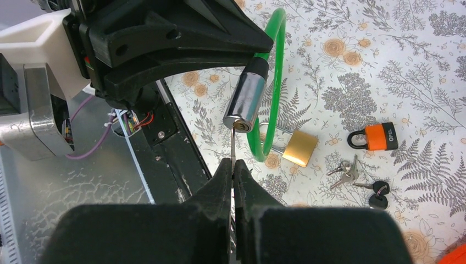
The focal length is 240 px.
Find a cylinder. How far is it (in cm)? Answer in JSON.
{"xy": [240, 116], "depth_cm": 15.5}
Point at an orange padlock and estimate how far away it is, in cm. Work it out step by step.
Position in the image: (381, 135)
Endpoints: (369, 126), (374, 150)
Span in pixels = sqrt((374 - 369)^2 + (150 - 126)^2) = 25 px
Actual span: about 4.1 cm
Distance from the camera = focal length * actual span / span in pixels = 240 * 4.1 / 25 = 39.4 cm
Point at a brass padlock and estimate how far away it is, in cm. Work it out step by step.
Position in the image: (301, 144)
Endpoints: (287, 159), (298, 130)
Span in pixels = sqrt((298 - 287)^2 + (159 - 130)^2) = 31 px
Actual span: about 5.6 cm
Distance from the camera = focal length * actual span / span in pixels = 240 * 5.6 / 31 = 43.4 cm
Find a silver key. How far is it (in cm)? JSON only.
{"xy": [345, 165], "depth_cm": 40.9}
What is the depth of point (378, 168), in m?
0.40
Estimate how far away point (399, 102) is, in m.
0.41
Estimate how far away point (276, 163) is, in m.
0.44
